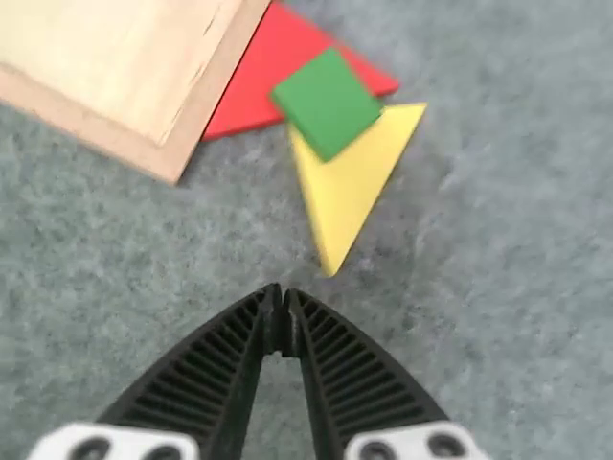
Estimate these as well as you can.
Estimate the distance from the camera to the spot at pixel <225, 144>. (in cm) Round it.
Approximately 18 centimetres.
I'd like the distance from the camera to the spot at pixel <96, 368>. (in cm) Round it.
Depth: 15 centimetres.
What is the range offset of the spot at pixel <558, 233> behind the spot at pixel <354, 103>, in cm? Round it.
The spot at pixel <558, 233> sits 6 centimetres further back.
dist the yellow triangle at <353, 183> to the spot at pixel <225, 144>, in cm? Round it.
Straight line: 6 centimetres.
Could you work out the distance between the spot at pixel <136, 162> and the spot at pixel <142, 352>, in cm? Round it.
7 centimetres or so.
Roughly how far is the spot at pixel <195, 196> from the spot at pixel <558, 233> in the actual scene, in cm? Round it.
Looks like 20 centimetres.
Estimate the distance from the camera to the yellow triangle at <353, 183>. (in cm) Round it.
It's about 18 centimetres away.
